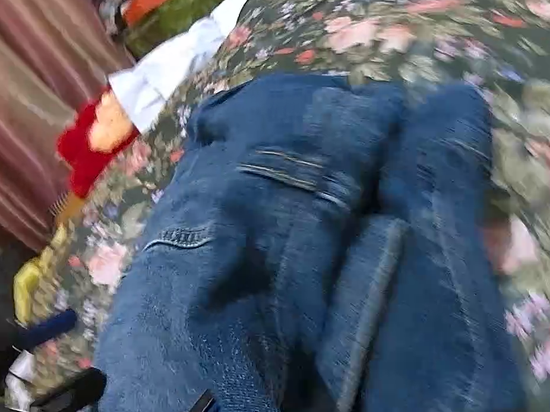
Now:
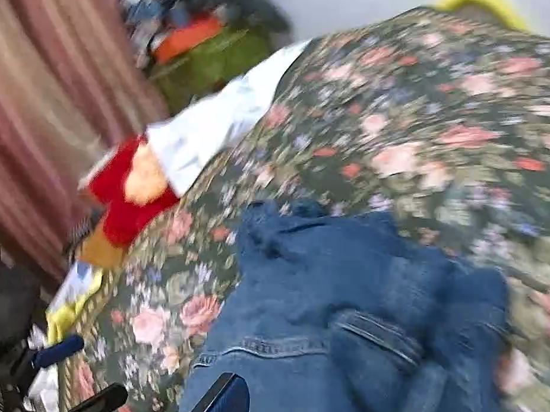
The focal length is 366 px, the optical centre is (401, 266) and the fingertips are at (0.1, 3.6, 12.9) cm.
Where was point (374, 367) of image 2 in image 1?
[286, 219]
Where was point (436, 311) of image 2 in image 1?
[384, 146]
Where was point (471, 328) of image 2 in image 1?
[436, 152]
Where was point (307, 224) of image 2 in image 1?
[237, 88]
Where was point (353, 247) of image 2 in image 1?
[274, 89]
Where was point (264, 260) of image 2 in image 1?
[197, 149]
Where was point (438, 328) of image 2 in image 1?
[391, 169]
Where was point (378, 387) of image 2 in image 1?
[294, 249]
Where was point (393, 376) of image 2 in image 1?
[318, 232]
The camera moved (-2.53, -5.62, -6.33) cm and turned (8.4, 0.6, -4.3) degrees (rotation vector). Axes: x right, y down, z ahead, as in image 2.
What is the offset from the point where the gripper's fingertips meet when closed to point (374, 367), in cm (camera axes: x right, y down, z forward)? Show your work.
In image 1: (286, 219)
Lens distortion: small
Corrected for the turn = (286, 219) rotated by (-8.4, -0.6, 4.3) degrees = (285, 264)
Shift in y = 264 - 367 = -103 px
Pixels from centre = 264 - 266 = -2 px
Depth = (focal length × move down - pixels from centre × move ahead) / shift = (366 × (-5.62) - (-2) × (-6.33)) / (-103) = (-2056.92 - 12.66) / (-103) = -2069.58 / (-103) = 20.1 cm
Right of the camera ≈ -1.5 cm
Down from the camera ≈ 5.7 cm
From the fingertips = (right, down, depth) - fingertips = (-1.5, 5.7, 20.1) - (0.1, 3.6, 12.9) = (-1.6, 2.1, 7.2) cm
Between the fingers? no
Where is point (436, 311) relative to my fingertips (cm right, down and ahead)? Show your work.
In image 1: (384, 146)
Lens distortion: small
Corrected for the turn = (384, 146) rotated by (-8.4, -0.6, 4.3) degrees = (388, 202)
Shift in y = 202 - 311 = -109 px
Pixels from centre = 202 - 266 = -64 px
Depth = (focal length × move down - pixels from centre × move ahead) / shift = (366 × (-5.62) - (-64) × (-6.33)) / (-109) = (-2056.92 - 405.12) / (-109) = -2462.04 / (-109) = 22.6 cm
Right of the camera = (x - centre x) × depth / focal length = (436 - 401) × 22.6 / 366 = 2.2 cm
Down from the camera = (y - centre y) × depth / focal length = (311 - 266) × 22.6 / 366 = 2.8 cm
From the fingertips = (right, down, depth) - fingertips = (2.2, 2.8, 22.6) - (0.1, 3.6, 12.9) = (2.1, -0.8, 9.7) cm
Between the fingers? no
